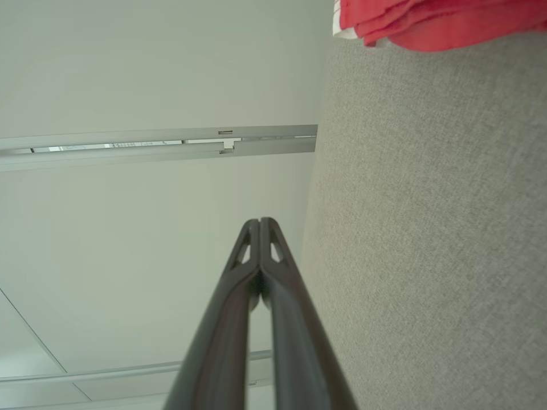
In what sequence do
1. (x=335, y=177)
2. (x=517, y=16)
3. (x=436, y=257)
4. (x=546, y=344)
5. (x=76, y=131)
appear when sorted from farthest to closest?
1. (x=76, y=131)
2. (x=335, y=177)
3. (x=436, y=257)
4. (x=546, y=344)
5. (x=517, y=16)

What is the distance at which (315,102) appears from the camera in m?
0.65

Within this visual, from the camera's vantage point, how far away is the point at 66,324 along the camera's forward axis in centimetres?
80.6

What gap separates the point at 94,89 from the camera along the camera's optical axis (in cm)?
51.7

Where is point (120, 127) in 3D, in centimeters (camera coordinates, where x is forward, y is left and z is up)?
(56.6, 32.8, 16.7)

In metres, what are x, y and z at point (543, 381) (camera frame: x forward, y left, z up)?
(0.126, -0.120, -0.079)

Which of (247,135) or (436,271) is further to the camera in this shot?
(247,135)

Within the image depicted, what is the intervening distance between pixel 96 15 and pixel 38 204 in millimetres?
434

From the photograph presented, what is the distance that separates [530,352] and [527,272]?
0.123 ft

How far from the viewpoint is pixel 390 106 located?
21.5 cm

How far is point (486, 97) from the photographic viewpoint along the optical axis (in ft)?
0.46

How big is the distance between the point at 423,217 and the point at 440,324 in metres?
0.07

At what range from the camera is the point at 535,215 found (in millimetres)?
124

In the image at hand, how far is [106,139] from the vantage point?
56.7 cm

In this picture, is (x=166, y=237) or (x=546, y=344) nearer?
(x=546, y=344)

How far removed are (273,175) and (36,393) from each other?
49.24 inches

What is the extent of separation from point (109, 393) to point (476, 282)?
55.99 inches

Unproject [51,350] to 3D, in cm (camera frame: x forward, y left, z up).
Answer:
(85.5, 74.8, -49.3)

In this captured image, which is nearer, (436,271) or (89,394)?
(436,271)

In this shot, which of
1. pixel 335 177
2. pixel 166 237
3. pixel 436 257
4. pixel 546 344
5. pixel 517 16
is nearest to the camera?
pixel 517 16

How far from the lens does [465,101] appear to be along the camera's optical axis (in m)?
0.15

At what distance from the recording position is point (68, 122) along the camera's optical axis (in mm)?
533

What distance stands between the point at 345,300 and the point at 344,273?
31 mm
